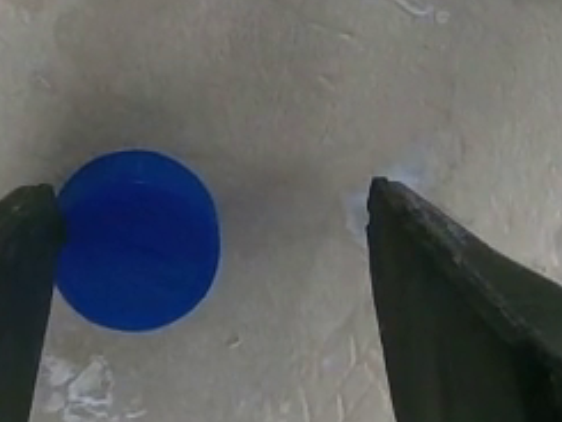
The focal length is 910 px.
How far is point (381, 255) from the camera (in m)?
0.14
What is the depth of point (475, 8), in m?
0.16
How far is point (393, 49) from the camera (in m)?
0.16
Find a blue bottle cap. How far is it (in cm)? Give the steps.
Location: (138, 241)
Edge pixels: (136, 331), (142, 152)
Apparent size = √((142 - 136)² + (331 - 152)²) = 179 px
True size ≈ 3.0 cm
Distance from the camera = focal length × true size / apparent size = 910 × 3.0 / 179 = 15.3 cm
